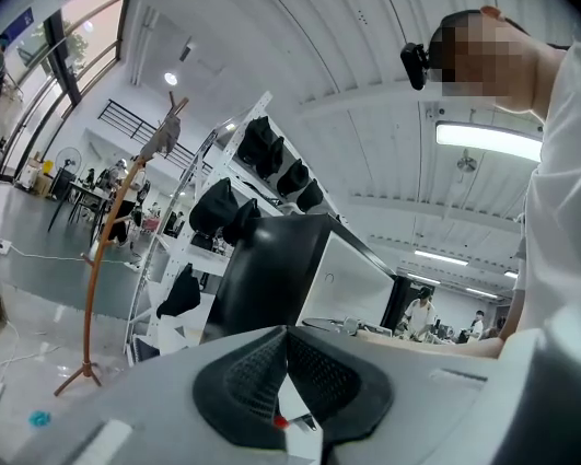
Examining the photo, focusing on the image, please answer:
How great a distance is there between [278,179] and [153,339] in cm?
112.3

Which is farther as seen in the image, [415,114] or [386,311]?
[415,114]

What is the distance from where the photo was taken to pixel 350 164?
243.3cm

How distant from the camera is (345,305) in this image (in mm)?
557

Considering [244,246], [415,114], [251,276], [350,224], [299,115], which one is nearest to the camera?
[251,276]

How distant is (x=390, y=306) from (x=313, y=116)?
1941 mm

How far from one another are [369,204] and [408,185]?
0.840m

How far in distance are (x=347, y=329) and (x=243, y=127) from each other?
92.1 cm

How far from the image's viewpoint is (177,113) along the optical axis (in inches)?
24.84

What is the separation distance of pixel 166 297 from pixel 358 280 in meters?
0.774

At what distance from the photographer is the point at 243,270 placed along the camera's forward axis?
0.399 m

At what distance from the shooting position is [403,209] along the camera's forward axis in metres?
2.582

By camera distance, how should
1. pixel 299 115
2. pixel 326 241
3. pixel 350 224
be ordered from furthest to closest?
pixel 350 224
pixel 299 115
pixel 326 241

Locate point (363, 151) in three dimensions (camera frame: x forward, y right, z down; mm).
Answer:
(2074, 1005, -1124)

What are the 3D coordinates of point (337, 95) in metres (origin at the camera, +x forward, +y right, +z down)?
(1.413, 0.484, -1.408)

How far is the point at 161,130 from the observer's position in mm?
573

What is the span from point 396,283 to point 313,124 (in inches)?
85.22

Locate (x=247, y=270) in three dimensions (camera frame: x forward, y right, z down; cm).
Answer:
(38.1, -10.3, 9.2)

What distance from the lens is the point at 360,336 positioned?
0.252 meters

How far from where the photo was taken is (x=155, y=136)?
561 mm

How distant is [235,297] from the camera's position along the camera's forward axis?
1.241 ft

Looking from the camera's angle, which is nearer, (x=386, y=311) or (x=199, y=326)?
(x=386, y=311)

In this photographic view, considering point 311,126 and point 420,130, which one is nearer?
point 420,130
